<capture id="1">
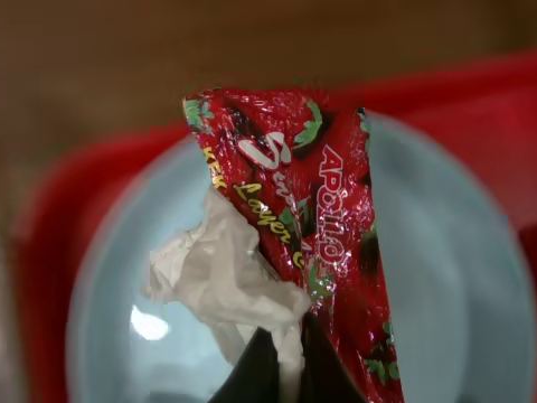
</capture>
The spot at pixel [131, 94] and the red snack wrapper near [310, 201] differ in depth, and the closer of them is the red snack wrapper near [310, 201].
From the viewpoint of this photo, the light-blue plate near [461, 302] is 161 millimeters away.
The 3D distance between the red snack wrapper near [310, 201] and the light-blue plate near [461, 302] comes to 114 millimeters.
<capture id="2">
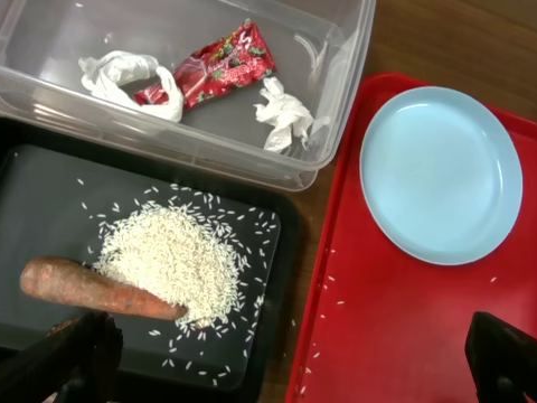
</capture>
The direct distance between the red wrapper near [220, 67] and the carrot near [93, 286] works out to 221 millimeters.
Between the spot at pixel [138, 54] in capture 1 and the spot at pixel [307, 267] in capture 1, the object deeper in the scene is the spot at pixel [138, 54] in capture 1.
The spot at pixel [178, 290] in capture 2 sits 320 millimeters from the camera.
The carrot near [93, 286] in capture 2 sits 296 millimeters from the camera.
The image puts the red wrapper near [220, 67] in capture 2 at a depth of 346 millimeters.
